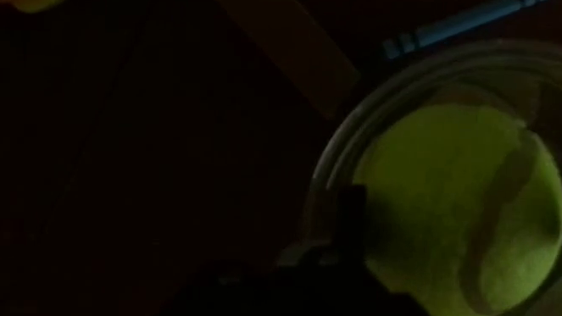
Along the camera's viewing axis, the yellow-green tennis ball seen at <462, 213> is 15.4 cm out.
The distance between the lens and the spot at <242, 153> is 25.5 cm.
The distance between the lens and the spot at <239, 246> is 26.6 cm.
